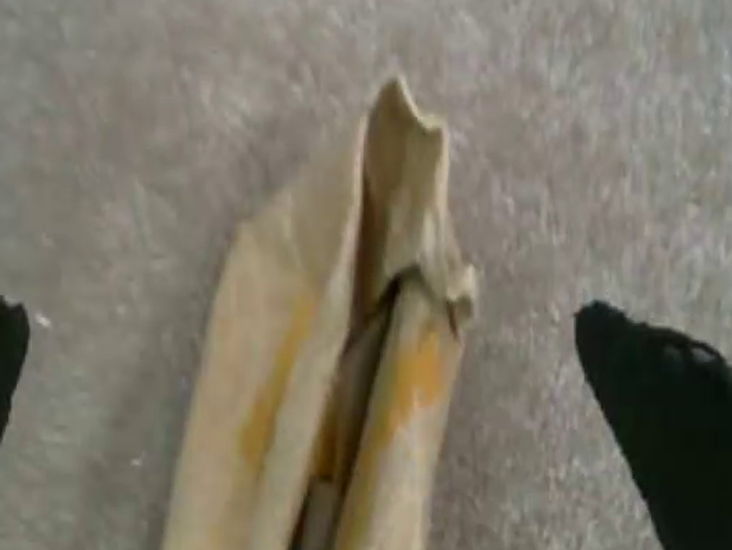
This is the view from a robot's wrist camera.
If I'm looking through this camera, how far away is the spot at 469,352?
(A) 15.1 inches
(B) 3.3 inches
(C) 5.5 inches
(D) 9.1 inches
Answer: D
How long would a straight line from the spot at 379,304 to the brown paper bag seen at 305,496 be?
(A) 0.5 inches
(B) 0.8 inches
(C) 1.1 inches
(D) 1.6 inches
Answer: D
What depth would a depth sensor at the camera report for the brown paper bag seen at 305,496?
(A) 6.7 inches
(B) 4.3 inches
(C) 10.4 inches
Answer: A
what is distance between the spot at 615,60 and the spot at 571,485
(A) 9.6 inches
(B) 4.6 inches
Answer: B
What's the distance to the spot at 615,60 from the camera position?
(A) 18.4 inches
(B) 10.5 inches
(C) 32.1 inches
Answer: B
